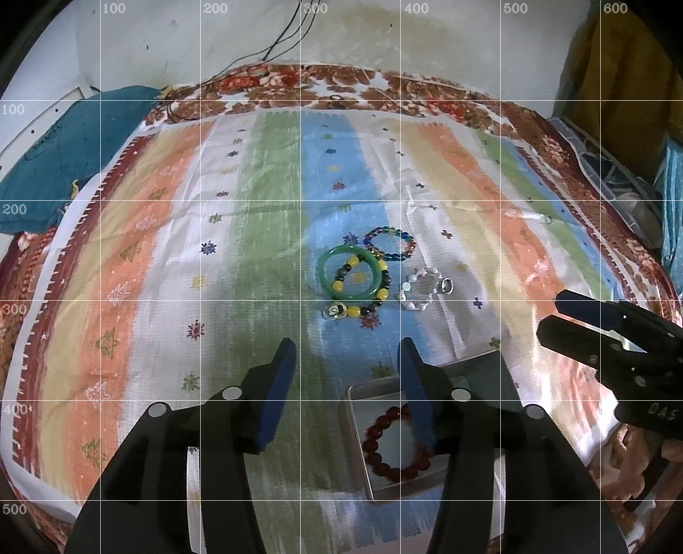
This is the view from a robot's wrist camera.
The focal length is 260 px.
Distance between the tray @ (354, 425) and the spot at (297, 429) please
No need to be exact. ~74 mm
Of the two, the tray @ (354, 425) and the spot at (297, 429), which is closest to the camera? the tray @ (354, 425)
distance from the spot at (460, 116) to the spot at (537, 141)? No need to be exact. ~391 mm
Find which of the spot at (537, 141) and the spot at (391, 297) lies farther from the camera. the spot at (537, 141)
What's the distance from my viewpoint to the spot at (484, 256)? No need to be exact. ~349 mm
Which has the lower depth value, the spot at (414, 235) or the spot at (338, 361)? the spot at (338, 361)
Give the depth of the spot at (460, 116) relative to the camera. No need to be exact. ~687 mm
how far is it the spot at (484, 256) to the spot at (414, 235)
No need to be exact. ~112 mm
